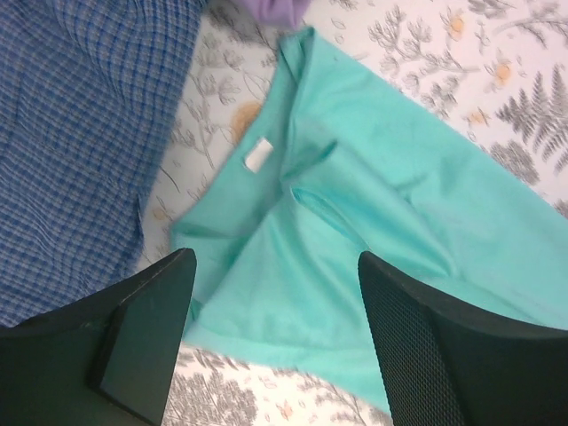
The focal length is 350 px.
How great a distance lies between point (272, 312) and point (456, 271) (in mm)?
166

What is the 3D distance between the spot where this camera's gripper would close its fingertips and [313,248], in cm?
10.8

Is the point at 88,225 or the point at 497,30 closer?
the point at 88,225

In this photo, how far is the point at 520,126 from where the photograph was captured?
1.003ft

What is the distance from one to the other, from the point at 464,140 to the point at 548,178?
0.09 m

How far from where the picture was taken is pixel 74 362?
64 millimetres

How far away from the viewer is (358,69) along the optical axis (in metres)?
0.28

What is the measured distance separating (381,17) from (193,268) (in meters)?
0.25

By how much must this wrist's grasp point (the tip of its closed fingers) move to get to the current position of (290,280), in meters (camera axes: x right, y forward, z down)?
(0.012, 0.115, 0.030)

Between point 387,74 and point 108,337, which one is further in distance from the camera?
point 387,74

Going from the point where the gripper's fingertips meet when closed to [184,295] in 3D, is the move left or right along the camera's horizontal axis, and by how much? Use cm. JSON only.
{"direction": "left", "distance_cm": 3.5}

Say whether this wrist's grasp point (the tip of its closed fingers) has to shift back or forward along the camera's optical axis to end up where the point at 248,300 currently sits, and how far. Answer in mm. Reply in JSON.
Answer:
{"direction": "forward", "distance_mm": 111}

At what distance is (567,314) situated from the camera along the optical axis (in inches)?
13.27

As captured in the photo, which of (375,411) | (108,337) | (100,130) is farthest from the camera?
(375,411)

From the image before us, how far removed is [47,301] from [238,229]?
147mm

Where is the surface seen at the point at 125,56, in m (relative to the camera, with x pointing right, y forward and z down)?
(-0.094, 0.215, -0.100)

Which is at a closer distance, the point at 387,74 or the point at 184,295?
the point at 184,295

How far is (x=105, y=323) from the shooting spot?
7.6 cm

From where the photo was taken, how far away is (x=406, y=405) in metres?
0.09

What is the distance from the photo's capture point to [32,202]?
0.777 feet

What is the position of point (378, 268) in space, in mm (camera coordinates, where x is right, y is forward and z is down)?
(35, 120, 18)

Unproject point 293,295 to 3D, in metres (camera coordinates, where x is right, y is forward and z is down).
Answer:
(0.012, 0.266, 0.061)

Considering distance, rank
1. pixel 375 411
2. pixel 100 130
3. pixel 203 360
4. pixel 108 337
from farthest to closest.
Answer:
pixel 375 411, pixel 203 360, pixel 100 130, pixel 108 337

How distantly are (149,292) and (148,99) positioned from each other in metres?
0.17

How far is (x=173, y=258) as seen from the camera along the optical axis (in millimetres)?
130

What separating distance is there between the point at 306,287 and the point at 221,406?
141 millimetres

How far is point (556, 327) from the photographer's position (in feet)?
1.10
